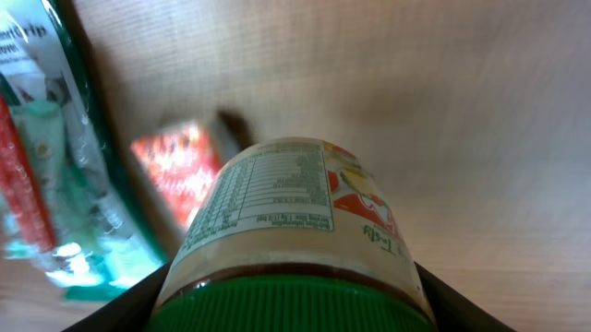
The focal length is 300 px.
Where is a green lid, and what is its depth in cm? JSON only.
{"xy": [261, 303], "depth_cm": 5.3}
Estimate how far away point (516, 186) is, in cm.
15.6
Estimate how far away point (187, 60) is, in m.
0.17
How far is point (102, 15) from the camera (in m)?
0.17
